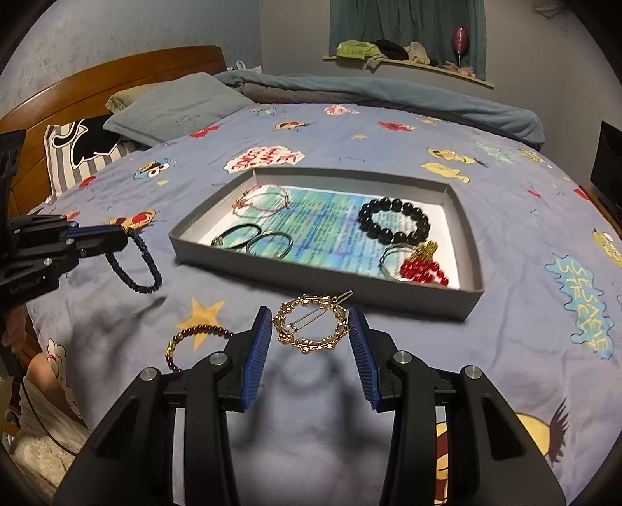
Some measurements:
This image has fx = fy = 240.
How far is the point at (393, 354) from where the picture was taken (millimeters)? Return JSON. Answer: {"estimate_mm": 77}
Identify whichever of the point at (245, 454) and the point at (462, 274) lies farther from the camera. Return JSON. Answer: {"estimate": "point at (462, 274)"}
Is it the point at (240, 444) or the point at (279, 62) that's closer to the camera? Return JSON. Answer: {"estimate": "point at (240, 444)"}
